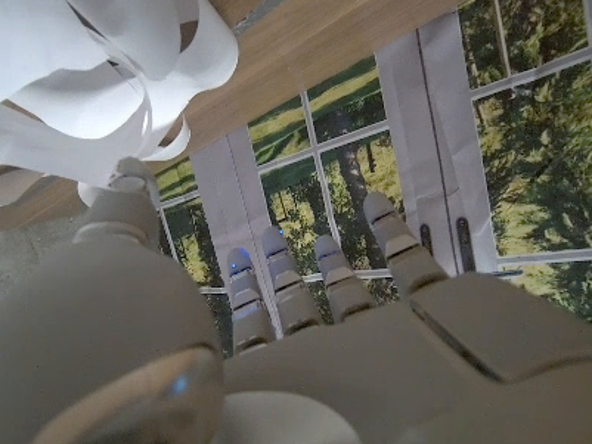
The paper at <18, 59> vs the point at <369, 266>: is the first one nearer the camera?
yes
